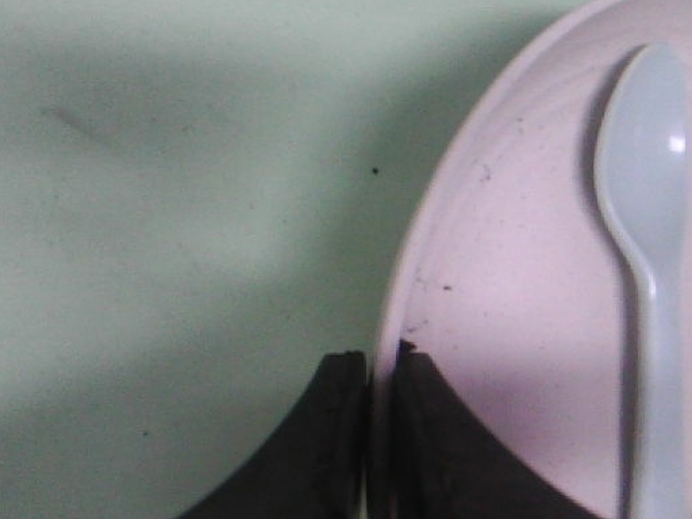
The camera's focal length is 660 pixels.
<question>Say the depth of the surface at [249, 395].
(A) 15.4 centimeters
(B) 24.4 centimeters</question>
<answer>A</answer>
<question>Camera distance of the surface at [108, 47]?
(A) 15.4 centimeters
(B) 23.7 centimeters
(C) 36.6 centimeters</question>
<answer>A</answer>
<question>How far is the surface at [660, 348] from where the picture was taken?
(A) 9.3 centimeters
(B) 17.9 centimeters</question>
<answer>B</answer>
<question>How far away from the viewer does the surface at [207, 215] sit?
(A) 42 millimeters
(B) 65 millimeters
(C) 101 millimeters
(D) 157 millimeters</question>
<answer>D</answer>
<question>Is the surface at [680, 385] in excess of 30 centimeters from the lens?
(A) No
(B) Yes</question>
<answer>A</answer>
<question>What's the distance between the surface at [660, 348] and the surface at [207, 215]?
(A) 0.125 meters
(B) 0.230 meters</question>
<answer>A</answer>
